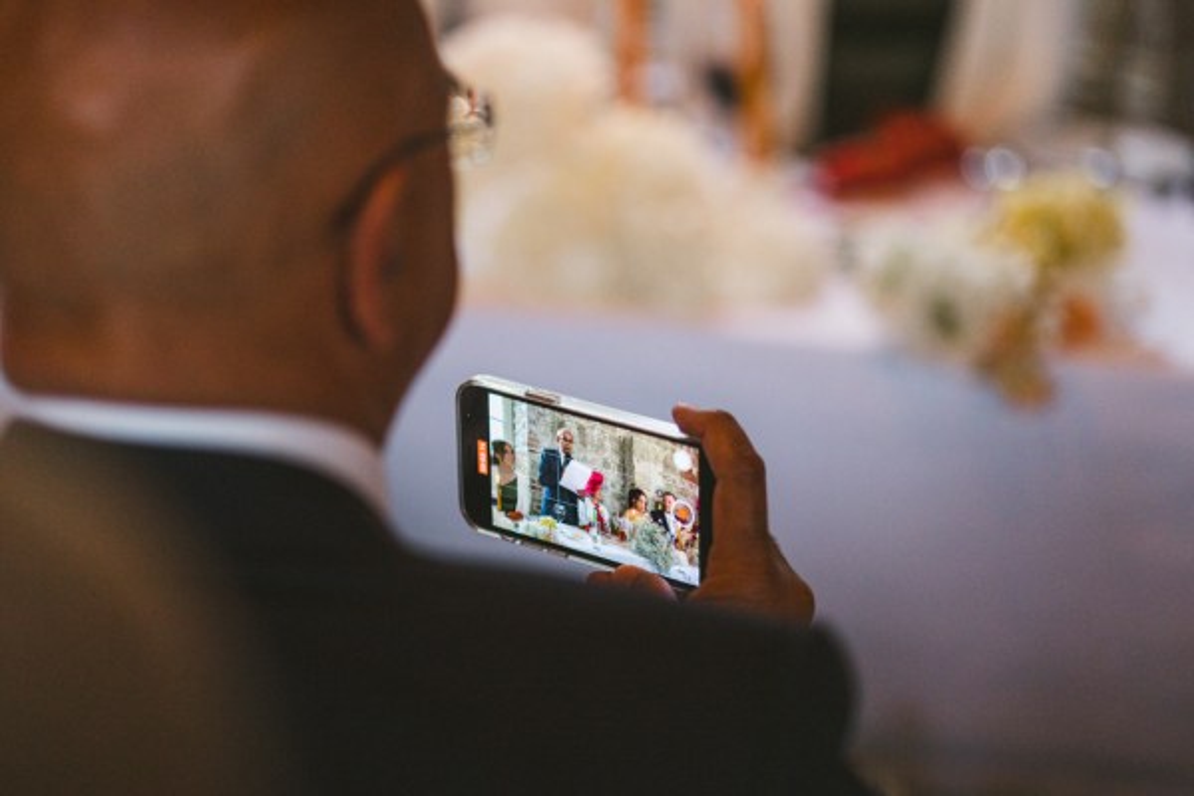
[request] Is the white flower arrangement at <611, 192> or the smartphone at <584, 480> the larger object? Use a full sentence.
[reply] Comparing the smartphone at <584, 480> with the white flower arrangement at <611, 192> by longest dimension, the larger is the white flower arrangement.
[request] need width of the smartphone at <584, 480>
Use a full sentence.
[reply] The smartphone at <584, 480> has a width of 0.08 m.
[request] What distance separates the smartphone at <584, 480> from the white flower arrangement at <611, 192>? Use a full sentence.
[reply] A straight line from the smartphone at <584, 480> to the white flower arrangement at <611, 192> would be 1.46 m long.
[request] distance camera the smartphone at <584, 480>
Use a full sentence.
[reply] In this image, the depth of the smartphone at <584, 480> is roughly 1.09 m.
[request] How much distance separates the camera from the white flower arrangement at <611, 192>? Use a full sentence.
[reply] In this image, the depth of the white flower arrangement at <611, 192> is roughly 2.52 m.
